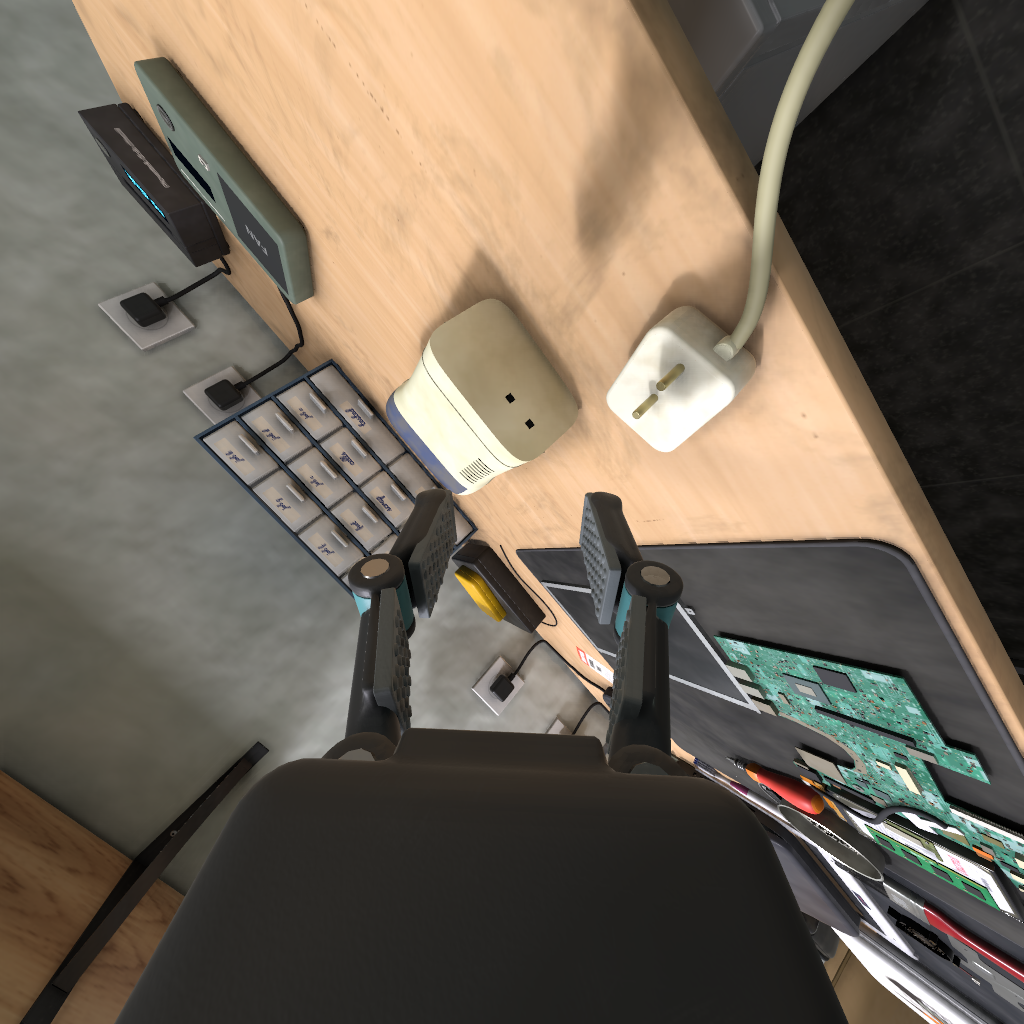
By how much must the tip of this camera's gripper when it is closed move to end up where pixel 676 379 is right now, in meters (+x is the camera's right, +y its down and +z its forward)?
(0.067, -0.064, 0.015)

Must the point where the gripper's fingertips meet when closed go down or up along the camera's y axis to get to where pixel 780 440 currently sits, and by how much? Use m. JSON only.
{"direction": "up", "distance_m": 0.041}

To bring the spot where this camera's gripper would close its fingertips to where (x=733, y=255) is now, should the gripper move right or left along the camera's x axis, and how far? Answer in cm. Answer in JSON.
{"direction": "right", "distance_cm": 7.9}

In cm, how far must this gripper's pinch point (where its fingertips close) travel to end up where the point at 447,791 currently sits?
9.4

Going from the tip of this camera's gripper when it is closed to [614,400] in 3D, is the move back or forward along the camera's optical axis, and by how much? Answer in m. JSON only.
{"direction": "forward", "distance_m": 0.046}

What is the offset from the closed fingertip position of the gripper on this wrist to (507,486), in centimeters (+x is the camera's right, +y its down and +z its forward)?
(-0.7, -3.7, 26.0)

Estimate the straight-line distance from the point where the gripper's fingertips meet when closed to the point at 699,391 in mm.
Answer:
95

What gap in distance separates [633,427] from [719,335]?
0.05 metres

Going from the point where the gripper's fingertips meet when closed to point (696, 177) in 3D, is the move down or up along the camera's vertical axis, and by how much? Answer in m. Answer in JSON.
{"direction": "up", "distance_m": 0.125}

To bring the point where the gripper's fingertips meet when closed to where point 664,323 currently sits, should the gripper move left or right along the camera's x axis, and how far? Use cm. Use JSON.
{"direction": "right", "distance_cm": 5.9}

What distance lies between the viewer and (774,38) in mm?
209

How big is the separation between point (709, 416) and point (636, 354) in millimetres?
41

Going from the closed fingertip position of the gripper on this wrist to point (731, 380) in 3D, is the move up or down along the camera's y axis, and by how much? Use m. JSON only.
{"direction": "up", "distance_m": 0.059}

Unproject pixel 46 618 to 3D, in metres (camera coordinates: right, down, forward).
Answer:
(-0.638, 0.146, 0.496)

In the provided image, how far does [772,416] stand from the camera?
0.16m

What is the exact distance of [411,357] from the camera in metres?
0.35

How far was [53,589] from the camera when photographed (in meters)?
0.50

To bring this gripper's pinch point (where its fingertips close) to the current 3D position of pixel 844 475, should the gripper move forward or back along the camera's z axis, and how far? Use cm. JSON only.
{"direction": "forward", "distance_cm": 2.0}

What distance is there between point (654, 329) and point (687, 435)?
4.9 cm

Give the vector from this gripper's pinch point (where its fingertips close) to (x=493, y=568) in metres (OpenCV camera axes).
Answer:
(-0.032, 0.084, 0.456)
